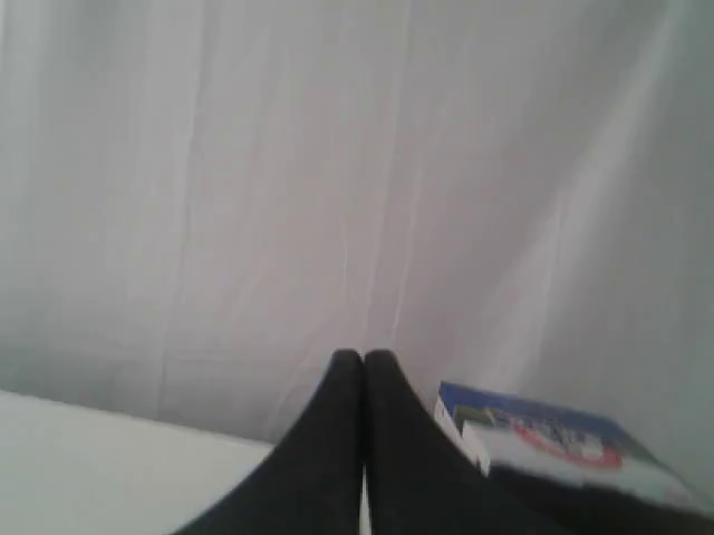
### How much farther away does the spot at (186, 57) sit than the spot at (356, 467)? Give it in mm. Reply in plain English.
Depth difference is 553 mm.

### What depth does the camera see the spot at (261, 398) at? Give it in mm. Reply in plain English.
703 mm, roughly.

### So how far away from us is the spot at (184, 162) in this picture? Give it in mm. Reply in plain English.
The spot at (184, 162) sits about 651 mm away.

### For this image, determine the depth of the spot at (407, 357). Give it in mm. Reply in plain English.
That's 695 mm.

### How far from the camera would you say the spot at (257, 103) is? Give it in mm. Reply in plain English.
The camera is 641 mm from the spot at (257, 103).

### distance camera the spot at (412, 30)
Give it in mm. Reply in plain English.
Approximately 629 mm.

